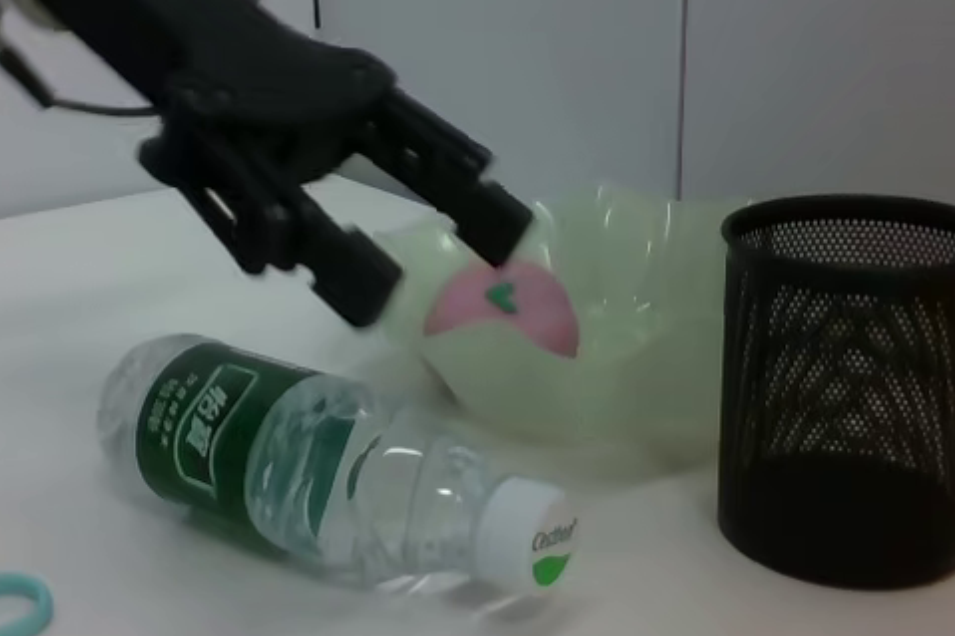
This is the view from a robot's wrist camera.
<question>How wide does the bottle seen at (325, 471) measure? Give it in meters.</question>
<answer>0.057 m</answer>
